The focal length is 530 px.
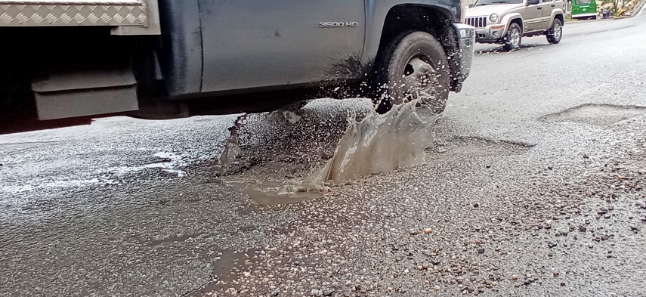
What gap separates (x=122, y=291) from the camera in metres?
2.31

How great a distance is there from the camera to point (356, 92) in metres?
4.50

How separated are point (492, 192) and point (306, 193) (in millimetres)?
1187

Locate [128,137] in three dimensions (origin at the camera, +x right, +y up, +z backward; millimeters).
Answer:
(-2009, 109, -5483)

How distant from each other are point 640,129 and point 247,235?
361 cm

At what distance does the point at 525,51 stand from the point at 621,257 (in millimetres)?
12897

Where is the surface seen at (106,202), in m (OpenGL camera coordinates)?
(-1.42, -0.35, -3.51)

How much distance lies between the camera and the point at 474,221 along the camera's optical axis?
287 centimetres

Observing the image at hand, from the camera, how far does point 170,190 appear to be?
368 cm

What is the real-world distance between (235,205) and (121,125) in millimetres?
3392

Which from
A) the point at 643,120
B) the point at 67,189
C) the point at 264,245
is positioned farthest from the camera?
the point at 643,120

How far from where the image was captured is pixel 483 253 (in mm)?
2482

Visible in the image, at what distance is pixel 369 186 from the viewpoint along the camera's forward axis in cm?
353

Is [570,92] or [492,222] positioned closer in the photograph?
[492,222]

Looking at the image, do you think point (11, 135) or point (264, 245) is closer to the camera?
point (264, 245)

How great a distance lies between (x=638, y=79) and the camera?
278 inches

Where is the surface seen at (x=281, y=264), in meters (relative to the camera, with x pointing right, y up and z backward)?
(-0.20, -0.54, -2.49)

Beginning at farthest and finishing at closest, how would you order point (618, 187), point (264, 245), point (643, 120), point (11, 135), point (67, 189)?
point (11, 135), point (643, 120), point (67, 189), point (618, 187), point (264, 245)

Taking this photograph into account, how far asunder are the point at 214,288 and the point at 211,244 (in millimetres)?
481

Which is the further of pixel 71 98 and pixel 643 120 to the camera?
pixel 643 120

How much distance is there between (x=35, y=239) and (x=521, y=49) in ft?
48.3

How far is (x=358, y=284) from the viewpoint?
2.26 metres

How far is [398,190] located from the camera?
343cm
